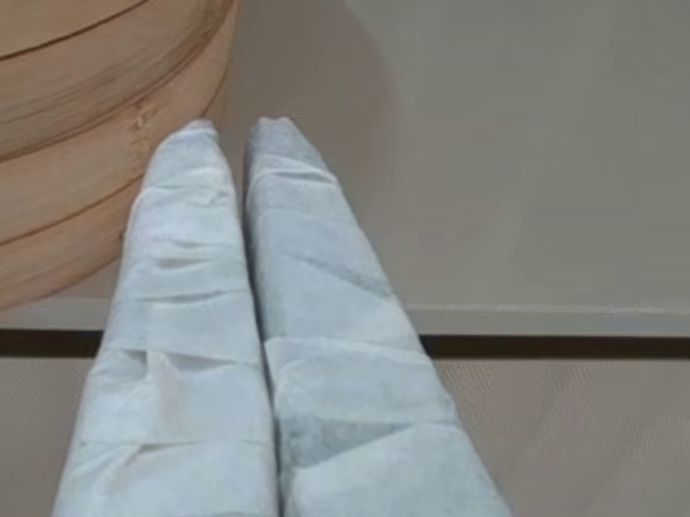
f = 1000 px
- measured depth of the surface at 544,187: 40.8 cm.
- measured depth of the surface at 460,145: 41.4 cm.
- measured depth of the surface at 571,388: 39.1 cm.
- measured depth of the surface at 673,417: 41.6 cm.
